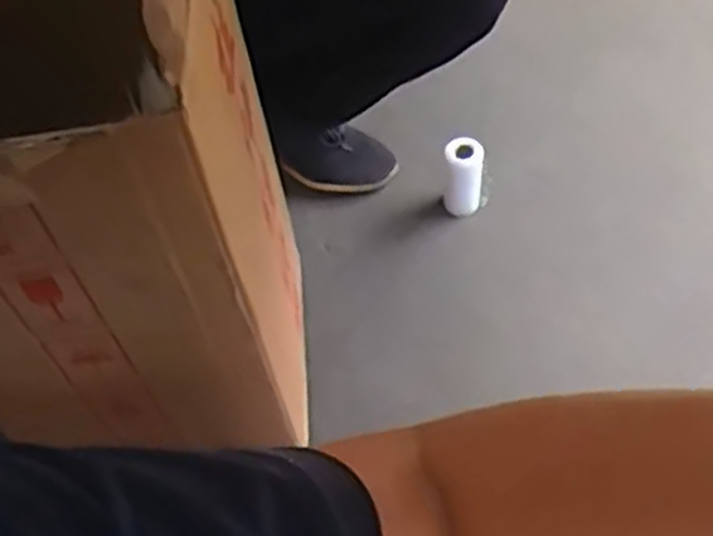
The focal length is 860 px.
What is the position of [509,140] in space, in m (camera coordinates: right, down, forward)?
(0.217, -0.180, 1.216)

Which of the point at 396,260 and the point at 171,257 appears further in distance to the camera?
the point at 396,260

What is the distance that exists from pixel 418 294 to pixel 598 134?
34.6cm

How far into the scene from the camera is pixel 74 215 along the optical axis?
57.1 cm

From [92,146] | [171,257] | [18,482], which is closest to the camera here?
[18,482]

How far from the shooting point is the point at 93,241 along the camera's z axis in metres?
0.60

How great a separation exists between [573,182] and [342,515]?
1014 mm

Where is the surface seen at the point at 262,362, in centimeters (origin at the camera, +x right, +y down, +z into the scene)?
(-8.1, 8.1, 74.7)

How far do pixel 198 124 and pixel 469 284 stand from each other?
706 millimetres

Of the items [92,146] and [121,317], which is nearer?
[92,146]

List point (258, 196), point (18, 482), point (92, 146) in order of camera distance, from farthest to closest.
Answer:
point (258, 196)
point (92, 146)
point (18, 482)

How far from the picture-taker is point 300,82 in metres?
1.05

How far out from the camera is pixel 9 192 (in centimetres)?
54.1

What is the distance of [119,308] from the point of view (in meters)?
0.68

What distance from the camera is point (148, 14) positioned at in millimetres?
525

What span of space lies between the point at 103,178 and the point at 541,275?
818 millimetres

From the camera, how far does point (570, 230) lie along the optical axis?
1.20 m

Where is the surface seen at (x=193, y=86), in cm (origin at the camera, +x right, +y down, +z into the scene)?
(-10.7, -11.9, 56.4)

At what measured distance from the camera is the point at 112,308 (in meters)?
0.68

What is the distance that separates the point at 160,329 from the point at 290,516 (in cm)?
47.5

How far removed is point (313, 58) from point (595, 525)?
0.85 metres

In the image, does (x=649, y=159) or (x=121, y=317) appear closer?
(x=121, y=317)

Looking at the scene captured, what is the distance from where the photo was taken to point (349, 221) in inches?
45.86
